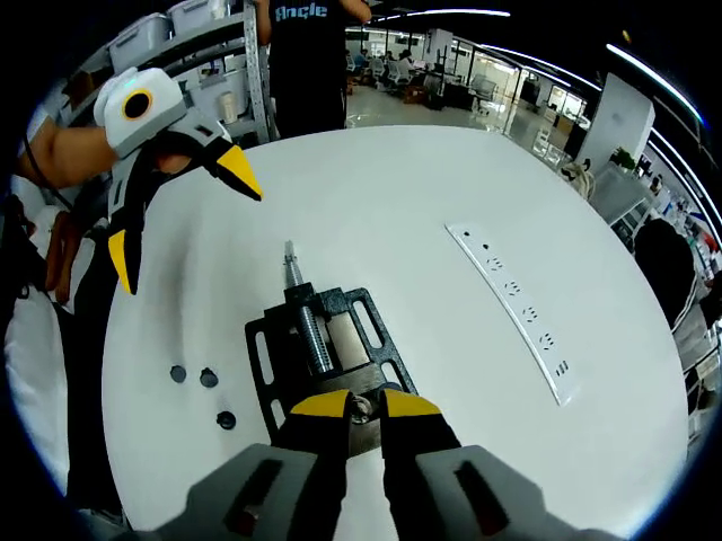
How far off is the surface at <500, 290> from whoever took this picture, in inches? 10.5 in
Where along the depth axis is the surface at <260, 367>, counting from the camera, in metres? 0.202 m
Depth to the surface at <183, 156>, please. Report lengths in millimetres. 154 mm
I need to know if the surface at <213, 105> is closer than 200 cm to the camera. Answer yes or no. Yes
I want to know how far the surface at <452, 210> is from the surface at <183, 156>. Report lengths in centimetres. 37.5 cm
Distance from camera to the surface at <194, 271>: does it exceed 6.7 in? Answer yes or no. Yes
